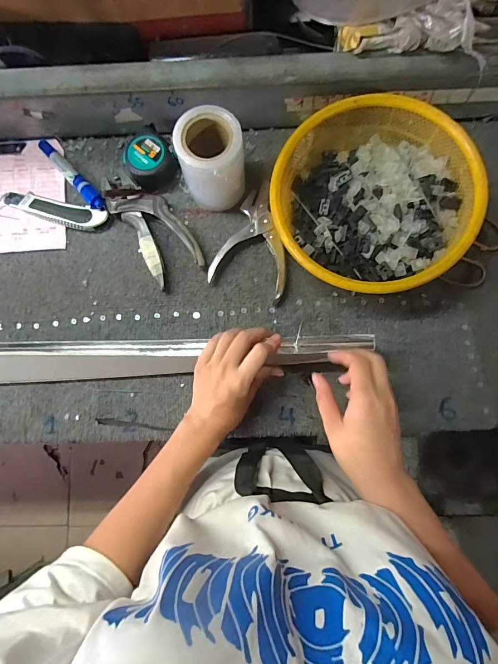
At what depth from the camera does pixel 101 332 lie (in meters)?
0.48

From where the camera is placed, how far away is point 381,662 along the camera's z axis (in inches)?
7.61

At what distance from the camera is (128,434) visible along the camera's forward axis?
46.6 cm

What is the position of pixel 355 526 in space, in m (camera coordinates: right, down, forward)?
(0.085, 0.155, 0.295)

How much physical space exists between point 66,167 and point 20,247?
4.80 inches

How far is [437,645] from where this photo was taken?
0.639 feet

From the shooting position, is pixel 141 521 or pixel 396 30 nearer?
pixel 141 521

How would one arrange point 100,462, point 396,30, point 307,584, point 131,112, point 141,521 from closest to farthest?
point 307,584 < point 141,521 < point 396,30 < point 131,112 < point 100,462

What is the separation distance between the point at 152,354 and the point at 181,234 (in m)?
0.16

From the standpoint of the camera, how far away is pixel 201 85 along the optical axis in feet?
1.46

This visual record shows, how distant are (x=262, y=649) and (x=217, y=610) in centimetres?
2.9

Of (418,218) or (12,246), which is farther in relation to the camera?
(12,246)

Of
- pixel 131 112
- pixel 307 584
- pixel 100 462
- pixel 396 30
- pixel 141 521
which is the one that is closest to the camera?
pixel 307 584

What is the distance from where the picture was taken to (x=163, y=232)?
0.50m

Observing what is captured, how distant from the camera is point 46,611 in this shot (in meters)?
0.30

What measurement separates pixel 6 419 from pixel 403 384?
50.5 centimetres

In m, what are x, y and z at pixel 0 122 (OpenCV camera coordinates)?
(-0.323, -0.272, 0.481)

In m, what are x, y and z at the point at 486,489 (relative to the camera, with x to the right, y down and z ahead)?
(0.822, 0.546, 1.286)

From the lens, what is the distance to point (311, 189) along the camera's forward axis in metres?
0.47

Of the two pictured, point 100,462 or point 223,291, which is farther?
point 100,462

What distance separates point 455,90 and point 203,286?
40.2 centimetres

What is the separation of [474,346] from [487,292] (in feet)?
0.24

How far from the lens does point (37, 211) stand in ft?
1.62
